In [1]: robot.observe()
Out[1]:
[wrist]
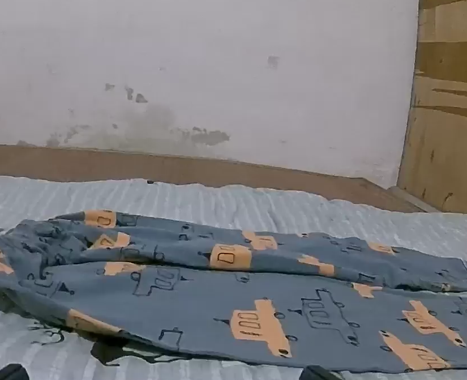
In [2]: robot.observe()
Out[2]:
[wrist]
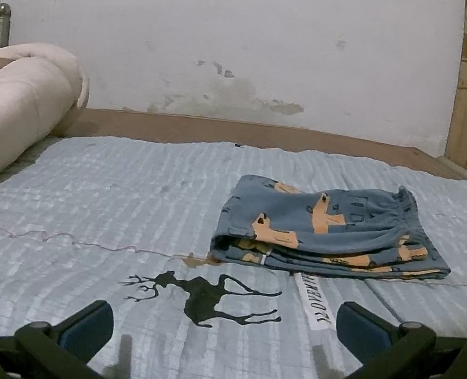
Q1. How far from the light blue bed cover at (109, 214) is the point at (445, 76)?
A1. 162.3 centimetres

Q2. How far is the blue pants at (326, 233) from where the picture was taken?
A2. 32.7 centimetres

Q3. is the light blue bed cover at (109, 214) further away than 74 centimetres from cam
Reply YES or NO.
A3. NO

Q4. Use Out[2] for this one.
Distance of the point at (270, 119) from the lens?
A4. 152.3 centimetres

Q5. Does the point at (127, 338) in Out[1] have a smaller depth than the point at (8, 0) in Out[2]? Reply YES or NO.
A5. YES

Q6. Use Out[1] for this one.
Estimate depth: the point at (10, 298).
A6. 26.7 centimetres

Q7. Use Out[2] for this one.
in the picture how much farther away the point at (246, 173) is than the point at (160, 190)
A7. 11.8 centimetres

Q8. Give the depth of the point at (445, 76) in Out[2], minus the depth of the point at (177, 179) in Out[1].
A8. 23.4 centimetres

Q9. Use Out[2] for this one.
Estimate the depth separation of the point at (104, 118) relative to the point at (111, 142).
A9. 62.3 centimetres

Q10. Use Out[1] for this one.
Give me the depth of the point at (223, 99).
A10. 156.4 centimetres

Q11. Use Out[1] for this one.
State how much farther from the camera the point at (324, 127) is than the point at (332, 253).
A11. 114.4 centimetres

